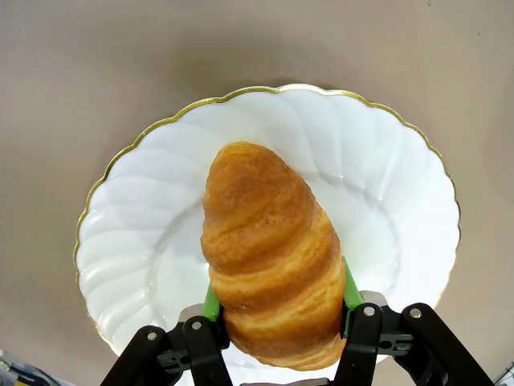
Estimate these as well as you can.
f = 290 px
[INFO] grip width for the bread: 5.7 centimetres.
